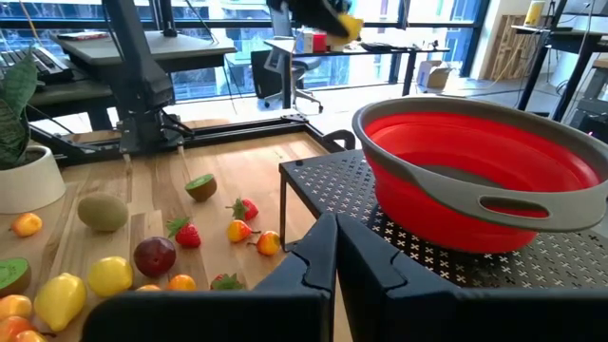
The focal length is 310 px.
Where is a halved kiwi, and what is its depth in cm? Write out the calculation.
Pixel: (201, 188)
Edges: (190, 194), (215, 182)
Size in pixels = sqrt((215 - 190)^2 + (194 - 182)^2) = 28 px
Actual size: about 4.5 cm
Depth = focal length * actual size / size in pixels = 310 * 4.5 / 28 = 49.8 cm
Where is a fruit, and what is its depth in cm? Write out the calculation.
Pixel: (155, 251)
Edges: (141, 242), (168, 269)
Size in pixels = sqrt((168 - 141)^2 + (269 - 242)^2) = 38 px
Actual size: about 4.6 cm
Depth = focal length * actual size / size in pixels = 310 * 4.6 / 38 = 37.5 cm
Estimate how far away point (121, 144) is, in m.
0.650
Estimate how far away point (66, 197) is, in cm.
52.2
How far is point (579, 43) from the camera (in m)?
2.516
